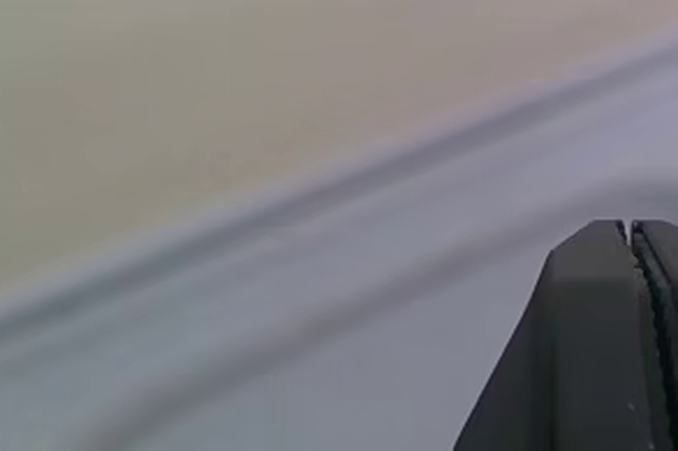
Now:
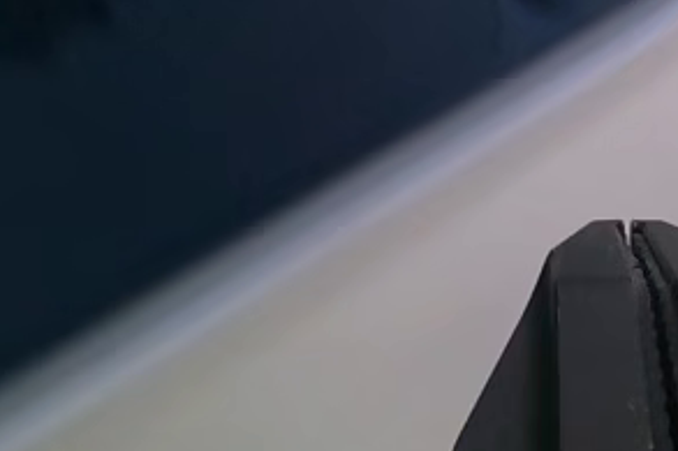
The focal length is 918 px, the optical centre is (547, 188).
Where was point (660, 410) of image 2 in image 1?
on the gripper
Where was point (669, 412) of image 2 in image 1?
on the gripper
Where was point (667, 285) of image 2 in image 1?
on the gripper
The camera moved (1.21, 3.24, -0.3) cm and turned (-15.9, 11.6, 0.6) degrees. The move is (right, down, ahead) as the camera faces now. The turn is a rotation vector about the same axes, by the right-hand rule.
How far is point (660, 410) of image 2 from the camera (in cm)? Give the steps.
In image 1: it moves with the camera, so can't triangulate
Depth ≈ 6.9 cm
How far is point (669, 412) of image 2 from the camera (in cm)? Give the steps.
In image 1: it moves with the camera, so can't triangulate
Depth ≈ 6.9 cm
